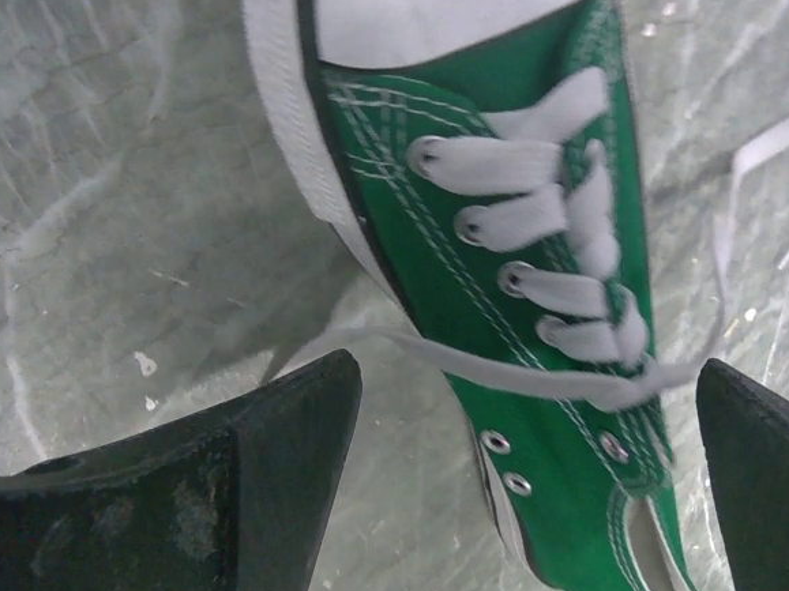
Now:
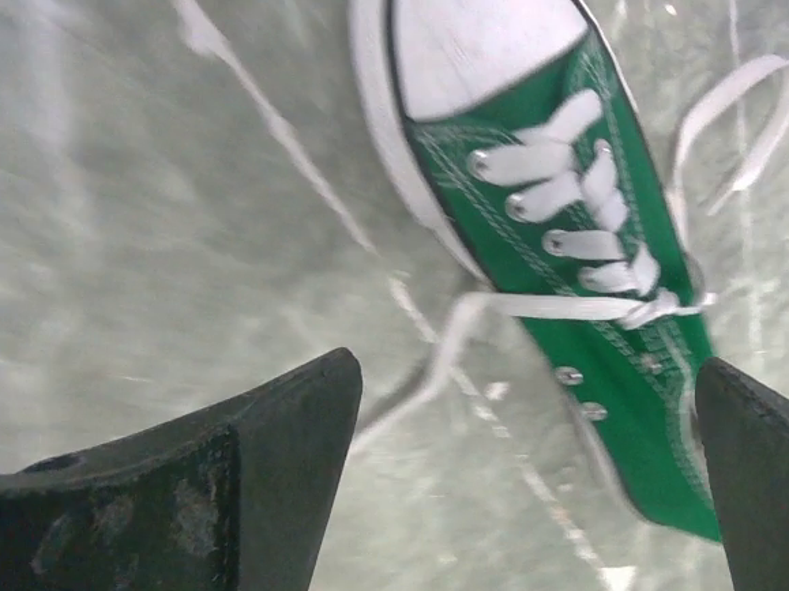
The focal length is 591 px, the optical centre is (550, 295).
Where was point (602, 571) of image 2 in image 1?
hidden
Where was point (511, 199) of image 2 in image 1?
moved
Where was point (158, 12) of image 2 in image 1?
out of view
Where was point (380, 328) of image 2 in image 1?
hidden
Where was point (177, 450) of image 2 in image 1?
on the gripper
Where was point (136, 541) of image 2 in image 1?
on the gripper
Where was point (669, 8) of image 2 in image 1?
out of view
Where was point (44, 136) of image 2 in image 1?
out of view
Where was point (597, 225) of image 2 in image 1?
moved
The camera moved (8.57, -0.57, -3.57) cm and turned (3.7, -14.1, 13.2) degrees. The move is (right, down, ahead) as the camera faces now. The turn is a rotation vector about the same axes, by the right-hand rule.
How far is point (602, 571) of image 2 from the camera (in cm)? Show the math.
Same point in image 1: hidden, so can't triangulate
Depth by eye: about 28.5 cm
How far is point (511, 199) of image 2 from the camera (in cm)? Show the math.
Same point in image 1: it moved, so can't triangulate
Depth by eye: about 18.9 cm
